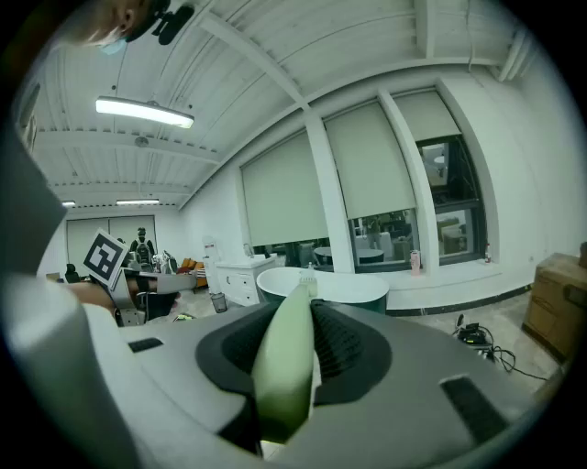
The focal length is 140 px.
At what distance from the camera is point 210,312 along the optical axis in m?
1.897

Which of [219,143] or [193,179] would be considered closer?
[219,143]

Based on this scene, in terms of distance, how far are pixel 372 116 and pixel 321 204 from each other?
1.290m

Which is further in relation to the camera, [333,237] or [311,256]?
[311,256]

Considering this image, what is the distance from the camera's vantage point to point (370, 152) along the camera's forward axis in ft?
4.373

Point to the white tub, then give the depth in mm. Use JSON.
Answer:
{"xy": [321, 285], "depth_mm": 1543}

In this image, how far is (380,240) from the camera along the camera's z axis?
60.94 inches

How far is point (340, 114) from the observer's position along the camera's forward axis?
1419 millimetres

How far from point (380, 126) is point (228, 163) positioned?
8.781 feet

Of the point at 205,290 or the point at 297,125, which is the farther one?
the point at 205,290

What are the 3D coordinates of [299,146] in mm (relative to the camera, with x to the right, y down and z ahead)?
(65, -1241, 1793)

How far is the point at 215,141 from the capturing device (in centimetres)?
198.1

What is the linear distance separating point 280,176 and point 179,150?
5.889 ft

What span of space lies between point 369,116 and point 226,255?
3.411 m

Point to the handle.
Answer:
(286, 364)

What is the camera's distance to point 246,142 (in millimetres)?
1964

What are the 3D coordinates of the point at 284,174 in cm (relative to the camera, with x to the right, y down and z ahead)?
(-15.2, -86.9, 197.4)

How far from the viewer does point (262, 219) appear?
2294 mm

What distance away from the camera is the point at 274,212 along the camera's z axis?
2.136 metres
